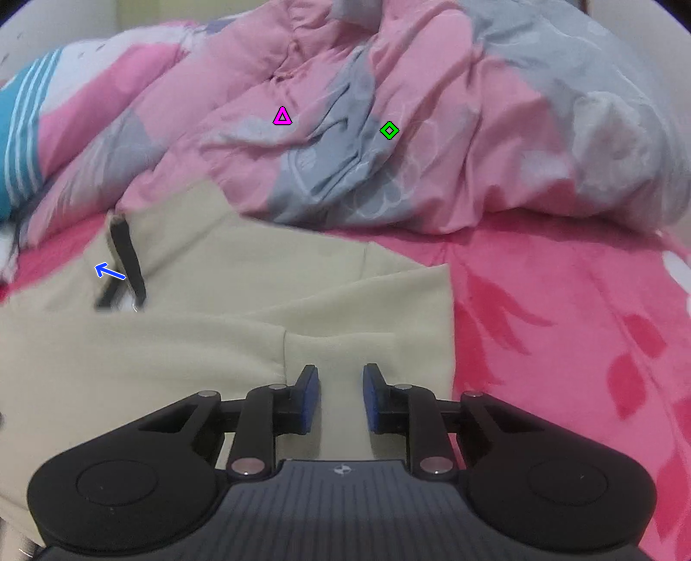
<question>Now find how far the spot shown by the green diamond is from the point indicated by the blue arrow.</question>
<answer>28.5 centimeters</answer>
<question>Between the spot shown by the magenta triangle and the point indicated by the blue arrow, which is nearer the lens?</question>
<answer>the point indicated by the blue arrow</answer>
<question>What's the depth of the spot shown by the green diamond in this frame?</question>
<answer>23.2 centimeters</answer>
